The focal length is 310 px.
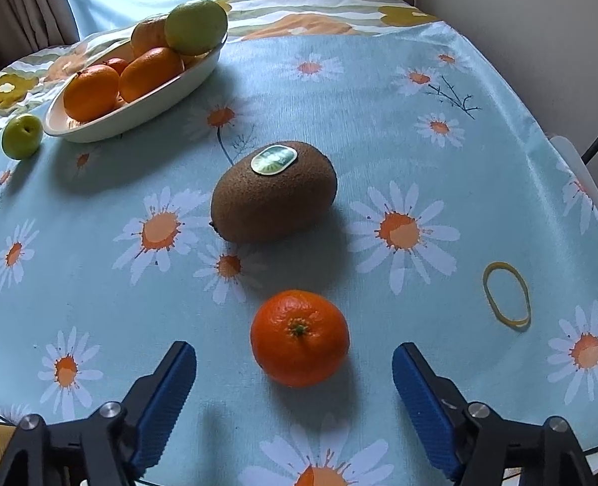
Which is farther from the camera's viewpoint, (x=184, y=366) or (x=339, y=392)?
(x=339, y=392)

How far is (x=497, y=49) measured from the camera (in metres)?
0.656

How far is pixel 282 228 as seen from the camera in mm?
141

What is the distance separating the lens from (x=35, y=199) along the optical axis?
201mm

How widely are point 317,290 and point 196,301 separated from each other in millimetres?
60

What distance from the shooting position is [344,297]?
0.141 m

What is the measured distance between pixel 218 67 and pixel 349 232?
0.225 meters

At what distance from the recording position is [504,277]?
0.456ft

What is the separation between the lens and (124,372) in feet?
0.416

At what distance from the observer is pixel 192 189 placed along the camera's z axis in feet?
0.597

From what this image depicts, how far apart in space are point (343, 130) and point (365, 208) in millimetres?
68

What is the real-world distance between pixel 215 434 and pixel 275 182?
0.372ft

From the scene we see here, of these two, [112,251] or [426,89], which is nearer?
[112,251]

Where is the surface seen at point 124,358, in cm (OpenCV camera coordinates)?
(-8.9, 5.8, 13.1)

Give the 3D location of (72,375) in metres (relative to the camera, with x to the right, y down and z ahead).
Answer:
(-0.126, 0.071, 0.125)

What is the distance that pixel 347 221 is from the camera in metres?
0.162

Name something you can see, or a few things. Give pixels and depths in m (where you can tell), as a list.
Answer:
- brown kiwi [273,191]: 0.133 m
- loose mandarin [299,336]: 0.105 m
- bowl [151,106]: 0.198 m
- green apple [21,136]
- yellow rubber band [507,295]

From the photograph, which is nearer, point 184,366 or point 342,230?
point 184,366
